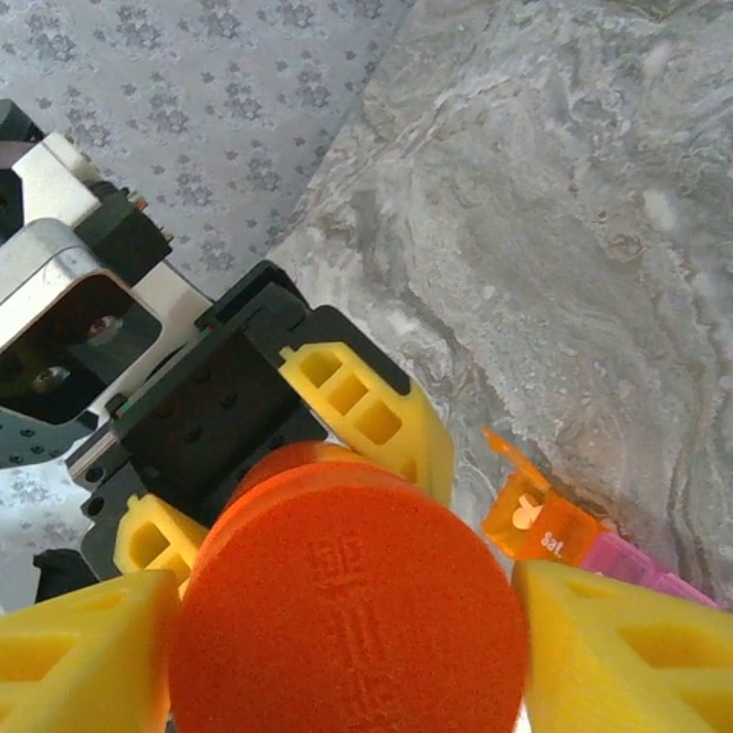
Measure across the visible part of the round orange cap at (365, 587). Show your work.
Actual size ≈ 4.4 cm
Opposite edges: (187, 587), (510, 587)
Size in the image = 510 - 187 = 323 px
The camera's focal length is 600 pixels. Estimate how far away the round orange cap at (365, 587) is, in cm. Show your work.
Depth = focal length * actual size / size in the image = 600 * 4.4 / 323 = 8.2 cm
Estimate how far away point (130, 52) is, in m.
0.624
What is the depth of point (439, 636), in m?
0.079
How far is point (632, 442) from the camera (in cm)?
28.8
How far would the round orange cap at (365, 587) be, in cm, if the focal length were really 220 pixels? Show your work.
Depth = focal length * actual size / size in the image = 220 * 4.4 / 323 = 3.0 cm
